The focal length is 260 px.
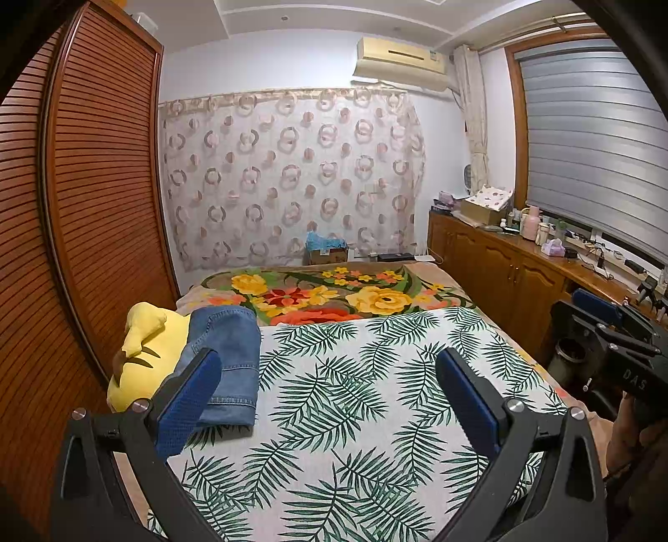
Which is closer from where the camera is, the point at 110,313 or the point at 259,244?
the point at 110,313

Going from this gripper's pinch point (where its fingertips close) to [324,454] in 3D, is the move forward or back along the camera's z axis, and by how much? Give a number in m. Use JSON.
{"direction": "forward", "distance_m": 0.139}

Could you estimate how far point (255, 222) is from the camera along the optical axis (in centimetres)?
194.3

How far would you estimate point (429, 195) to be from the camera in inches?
80.25

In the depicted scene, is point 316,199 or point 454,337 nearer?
point 454,337

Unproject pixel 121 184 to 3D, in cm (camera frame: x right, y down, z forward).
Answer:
(-74.9, -35.0, 66.2)

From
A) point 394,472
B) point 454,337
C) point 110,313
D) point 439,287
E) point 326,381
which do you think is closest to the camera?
point 394,472

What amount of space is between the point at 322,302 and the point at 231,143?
143.7cm

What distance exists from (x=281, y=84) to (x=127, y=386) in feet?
6.786

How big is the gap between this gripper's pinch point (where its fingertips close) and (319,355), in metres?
0.334

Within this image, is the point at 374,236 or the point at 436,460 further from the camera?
the point at 374,236

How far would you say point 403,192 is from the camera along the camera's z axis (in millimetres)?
2002

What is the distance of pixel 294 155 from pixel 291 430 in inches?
74.52

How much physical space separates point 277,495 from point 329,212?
1.961 m

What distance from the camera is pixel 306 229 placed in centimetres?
203.3

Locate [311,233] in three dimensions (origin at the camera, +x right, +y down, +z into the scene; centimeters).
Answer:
(-13.2, -37.8, 205.2)

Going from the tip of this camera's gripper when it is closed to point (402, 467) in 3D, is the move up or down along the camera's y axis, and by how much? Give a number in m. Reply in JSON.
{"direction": "down", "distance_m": 0.194}

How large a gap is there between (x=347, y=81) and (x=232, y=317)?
202.3 centimetres

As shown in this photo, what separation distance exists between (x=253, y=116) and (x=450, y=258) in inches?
74.53

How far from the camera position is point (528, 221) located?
126.4cm

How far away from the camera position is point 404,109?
1.716 meters

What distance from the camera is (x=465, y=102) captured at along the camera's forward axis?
1.545 m

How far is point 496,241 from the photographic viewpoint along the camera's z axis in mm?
1366

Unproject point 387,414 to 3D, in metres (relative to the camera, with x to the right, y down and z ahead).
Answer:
(0.084, 0.191, 0.325)

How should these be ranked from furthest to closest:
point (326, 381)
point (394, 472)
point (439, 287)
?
point (439, 287)
point (326, 381)
point (394, 472)

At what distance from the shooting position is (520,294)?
1194mm

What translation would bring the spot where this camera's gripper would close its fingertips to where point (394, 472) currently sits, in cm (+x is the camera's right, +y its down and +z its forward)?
(8.0, 19.6, 10.8)
